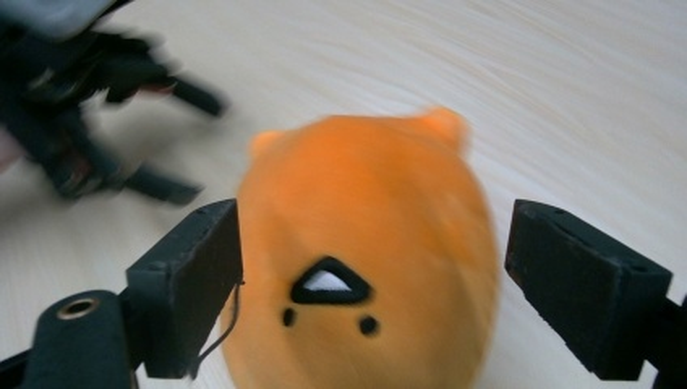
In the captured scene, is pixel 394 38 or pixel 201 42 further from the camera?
pixel 201 42

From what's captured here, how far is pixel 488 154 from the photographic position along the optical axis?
0.776 ft

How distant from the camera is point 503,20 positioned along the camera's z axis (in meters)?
0.297

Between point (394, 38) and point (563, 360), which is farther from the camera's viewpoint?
point (394, 38)

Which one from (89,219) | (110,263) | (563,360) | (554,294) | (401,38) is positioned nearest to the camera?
(554,294)

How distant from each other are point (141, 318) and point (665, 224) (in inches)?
10.12

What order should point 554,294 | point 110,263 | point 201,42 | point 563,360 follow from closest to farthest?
point 554,294 < point 563,360 < point 110,263 < point 201,42

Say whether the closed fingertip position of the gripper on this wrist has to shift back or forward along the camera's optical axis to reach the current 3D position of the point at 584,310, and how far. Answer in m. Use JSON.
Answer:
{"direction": "back", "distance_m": 0.042}

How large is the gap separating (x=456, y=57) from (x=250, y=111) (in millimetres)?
173

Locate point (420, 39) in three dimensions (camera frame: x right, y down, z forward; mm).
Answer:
(66, -132, 300)

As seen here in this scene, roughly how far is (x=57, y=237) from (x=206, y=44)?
8.37 inches

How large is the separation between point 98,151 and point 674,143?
1.163 ft

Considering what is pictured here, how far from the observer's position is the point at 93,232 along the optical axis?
10.11 inches

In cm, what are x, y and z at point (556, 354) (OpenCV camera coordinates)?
(10.8, 8.1, 17.7)

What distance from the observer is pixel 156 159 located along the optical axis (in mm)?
282

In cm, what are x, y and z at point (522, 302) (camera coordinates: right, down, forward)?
(9.7, 5.9, 19.0)

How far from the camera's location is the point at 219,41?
1.126ft

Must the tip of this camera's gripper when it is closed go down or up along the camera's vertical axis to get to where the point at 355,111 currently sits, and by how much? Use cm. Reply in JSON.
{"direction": "up", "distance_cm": 7.1}

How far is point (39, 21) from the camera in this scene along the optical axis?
7.28 inches

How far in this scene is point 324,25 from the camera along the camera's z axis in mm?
329

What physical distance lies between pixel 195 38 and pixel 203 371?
0.308 m

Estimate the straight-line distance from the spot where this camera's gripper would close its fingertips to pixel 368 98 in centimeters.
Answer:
18.4

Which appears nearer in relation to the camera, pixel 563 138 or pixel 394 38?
pixel 563 138

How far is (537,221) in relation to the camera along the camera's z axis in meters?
0.086

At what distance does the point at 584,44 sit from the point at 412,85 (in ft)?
0.445

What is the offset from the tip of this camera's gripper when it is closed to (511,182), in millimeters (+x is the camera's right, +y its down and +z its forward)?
(99, -14, 112)

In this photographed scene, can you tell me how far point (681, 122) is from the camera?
0.743 ft
